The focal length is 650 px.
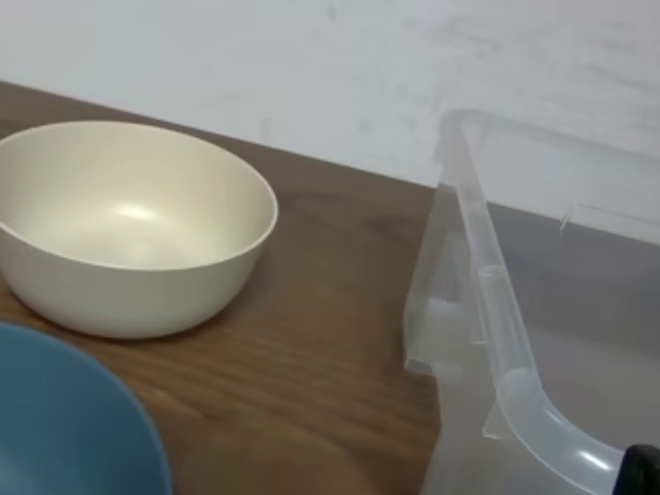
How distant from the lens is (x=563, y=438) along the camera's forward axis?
0.557 ft

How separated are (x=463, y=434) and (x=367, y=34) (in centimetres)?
41.8

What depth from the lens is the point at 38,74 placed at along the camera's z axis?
60.5 cm

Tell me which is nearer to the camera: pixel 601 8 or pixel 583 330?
pixel 583 330

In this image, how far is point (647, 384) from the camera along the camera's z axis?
1.417 feet

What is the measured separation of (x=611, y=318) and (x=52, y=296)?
357 millimetres

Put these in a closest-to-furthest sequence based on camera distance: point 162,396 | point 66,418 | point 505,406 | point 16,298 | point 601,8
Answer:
point 505,406 → point 66,418 → point 162,396 → point 16,298 → point 601,8

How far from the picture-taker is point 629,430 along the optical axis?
38.8cm

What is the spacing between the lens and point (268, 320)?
0.398m

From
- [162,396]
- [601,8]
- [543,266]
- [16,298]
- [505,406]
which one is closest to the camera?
[505,406]

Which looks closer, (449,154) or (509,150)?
(449,154)

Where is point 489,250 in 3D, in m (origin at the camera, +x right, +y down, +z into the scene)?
(0.059, 0.001, 0.244)

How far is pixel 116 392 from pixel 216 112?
1.380 ft

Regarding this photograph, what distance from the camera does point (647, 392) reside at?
426 millimetres

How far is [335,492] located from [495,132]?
0.735 ft

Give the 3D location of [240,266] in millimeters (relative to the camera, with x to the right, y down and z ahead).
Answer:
(-49, 10, 348)

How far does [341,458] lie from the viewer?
320 millimetres

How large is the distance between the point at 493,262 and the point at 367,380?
0.160 m

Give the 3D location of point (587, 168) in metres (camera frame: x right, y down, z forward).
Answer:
(0.154, -0.047, 0.400)

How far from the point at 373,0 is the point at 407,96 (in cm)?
8.9

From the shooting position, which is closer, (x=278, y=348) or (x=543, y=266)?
(x=278, y=348)

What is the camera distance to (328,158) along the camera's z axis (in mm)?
630

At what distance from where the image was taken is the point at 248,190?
0.407 m
